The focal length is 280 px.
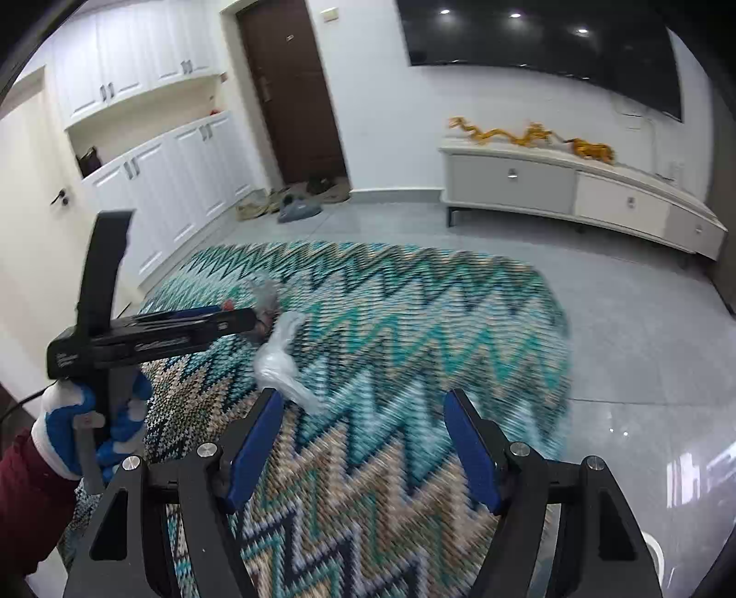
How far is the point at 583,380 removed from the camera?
618mm

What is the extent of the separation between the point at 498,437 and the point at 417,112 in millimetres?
1577

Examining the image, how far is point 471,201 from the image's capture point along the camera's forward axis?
3.814ft

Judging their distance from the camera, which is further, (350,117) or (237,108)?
(237,108)

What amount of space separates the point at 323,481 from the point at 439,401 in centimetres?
9.8

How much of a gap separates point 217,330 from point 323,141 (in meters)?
2.364

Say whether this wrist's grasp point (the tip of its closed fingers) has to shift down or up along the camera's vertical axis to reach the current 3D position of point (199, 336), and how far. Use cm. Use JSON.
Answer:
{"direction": "up", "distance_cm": 2.6}

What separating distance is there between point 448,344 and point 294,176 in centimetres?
262.1

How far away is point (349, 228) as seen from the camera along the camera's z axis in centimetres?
148.1

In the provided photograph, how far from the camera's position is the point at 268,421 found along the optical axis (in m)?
0.098

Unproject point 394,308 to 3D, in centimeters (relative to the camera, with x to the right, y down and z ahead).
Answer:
(2.9, -1.1, 26.5)

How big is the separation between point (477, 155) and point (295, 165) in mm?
1829

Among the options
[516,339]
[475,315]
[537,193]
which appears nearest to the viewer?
[516,339]

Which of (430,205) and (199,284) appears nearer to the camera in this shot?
(199,284)

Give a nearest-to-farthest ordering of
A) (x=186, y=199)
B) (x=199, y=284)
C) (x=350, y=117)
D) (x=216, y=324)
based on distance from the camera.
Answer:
(x=216, y=324) < (x=199, y=284) < (x=350, y=117) < (x=186, y=199)

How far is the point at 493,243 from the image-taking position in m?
1.153

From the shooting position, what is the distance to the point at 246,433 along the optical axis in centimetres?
8.4

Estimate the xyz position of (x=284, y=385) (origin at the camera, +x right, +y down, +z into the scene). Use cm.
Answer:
(-5.7, 4.7, 19.6)

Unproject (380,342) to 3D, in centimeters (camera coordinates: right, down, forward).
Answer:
(1.5, 1.9, 23.9)

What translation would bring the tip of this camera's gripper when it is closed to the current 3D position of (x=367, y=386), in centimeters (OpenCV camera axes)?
(0.2, 1.4, 8.3)

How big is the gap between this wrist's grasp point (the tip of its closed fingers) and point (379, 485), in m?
0.073

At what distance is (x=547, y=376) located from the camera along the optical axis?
0.181 meters

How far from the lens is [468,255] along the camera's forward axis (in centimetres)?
30.6

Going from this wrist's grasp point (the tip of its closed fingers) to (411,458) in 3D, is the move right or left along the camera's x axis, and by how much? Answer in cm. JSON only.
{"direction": "right", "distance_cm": 3.0}

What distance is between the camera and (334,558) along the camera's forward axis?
4.95 inches

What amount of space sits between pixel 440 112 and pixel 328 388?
1496mm

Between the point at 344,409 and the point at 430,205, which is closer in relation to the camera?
the point at 344,409
